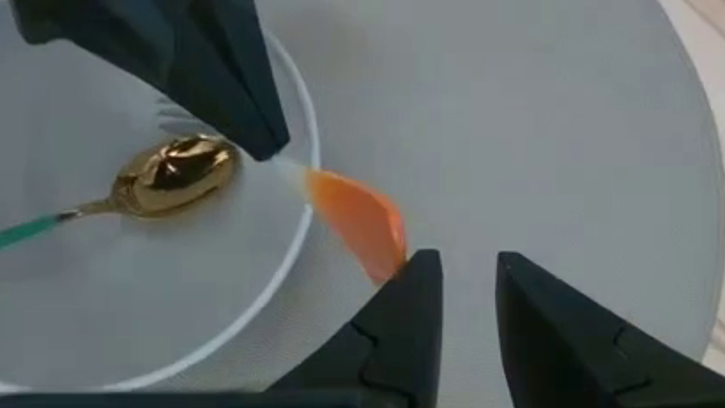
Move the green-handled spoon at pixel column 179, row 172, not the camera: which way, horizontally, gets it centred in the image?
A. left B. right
B
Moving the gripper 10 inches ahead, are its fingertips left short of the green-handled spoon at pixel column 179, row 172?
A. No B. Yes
A
